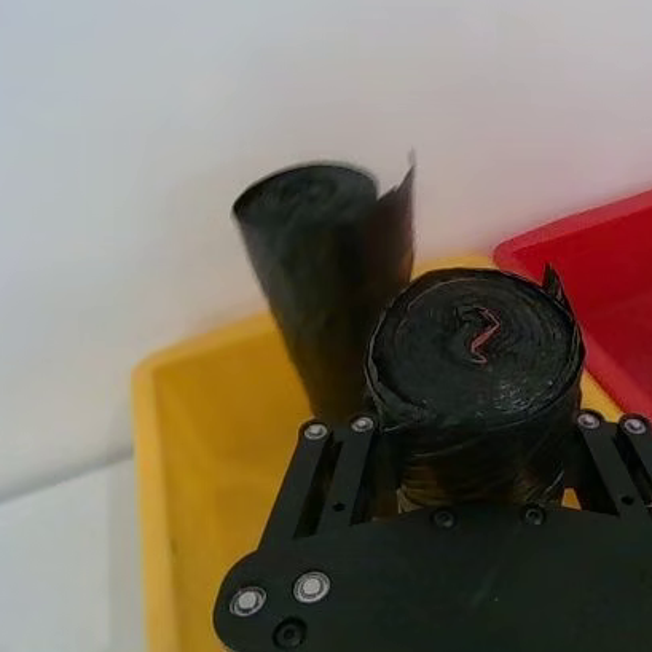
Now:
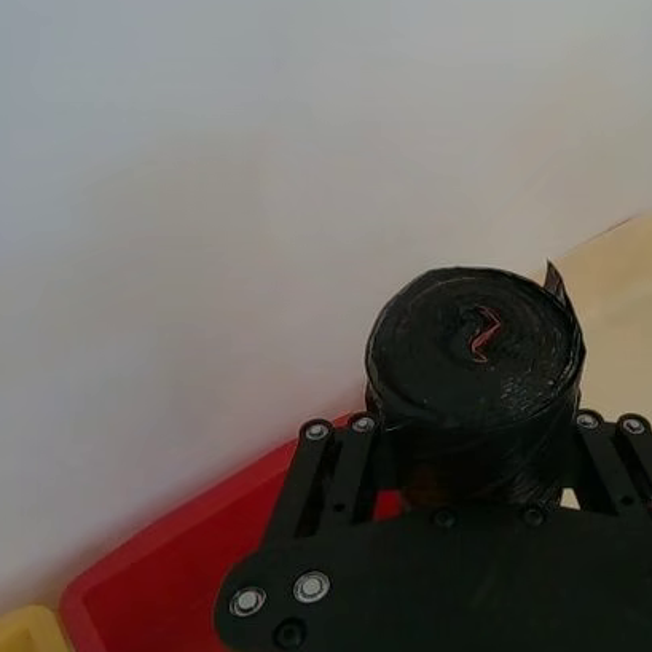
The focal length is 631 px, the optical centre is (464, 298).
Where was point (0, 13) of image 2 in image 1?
out of view
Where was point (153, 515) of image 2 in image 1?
[556, 210]
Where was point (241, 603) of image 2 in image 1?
on the gripper
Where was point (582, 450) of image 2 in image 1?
on the gripper
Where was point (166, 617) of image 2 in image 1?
hidden
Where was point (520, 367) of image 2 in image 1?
moved
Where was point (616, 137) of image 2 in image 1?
out of view
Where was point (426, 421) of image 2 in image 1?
moved
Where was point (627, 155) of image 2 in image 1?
out of view
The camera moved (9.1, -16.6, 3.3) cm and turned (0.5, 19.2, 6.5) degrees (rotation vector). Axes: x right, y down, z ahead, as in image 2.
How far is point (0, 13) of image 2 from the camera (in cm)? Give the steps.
Match in image 1: out of view, so can't triangulate
Estimated depth ≈ 19.3 cm
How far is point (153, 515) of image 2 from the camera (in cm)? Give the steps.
Match in image 1: (556, 210)
Lens distortion: small
With the camera's turn undone = (556, 210) rotated by (-0.5, -19.2, -6.5) degrees = (332, 217)
Shift in y = 217 - 515 = -298 px
Pixels from centre = 217 - 298 = -81 px
Depth = (focal length * move down - pixels from centre * move ahead) / shift = (631 * (-16.6) - (-81) * 3.3) / (-298) = (-10474.6 - (-267.3)) / (-298) = -10207.3 / (-298) = 34.3 cm
